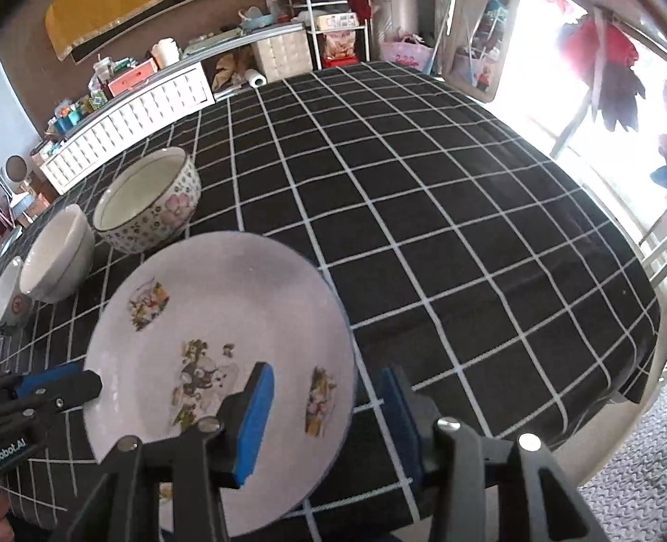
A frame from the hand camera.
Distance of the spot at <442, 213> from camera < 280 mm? yes
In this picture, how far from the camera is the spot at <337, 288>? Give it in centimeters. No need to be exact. ~18 cm
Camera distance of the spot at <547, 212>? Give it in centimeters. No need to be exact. ~20 cm
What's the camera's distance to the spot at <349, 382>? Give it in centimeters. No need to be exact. ~11 cm
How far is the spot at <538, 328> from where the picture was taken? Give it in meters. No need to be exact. ~0.15 m
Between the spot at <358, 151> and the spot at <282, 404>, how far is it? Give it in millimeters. ~231 mm
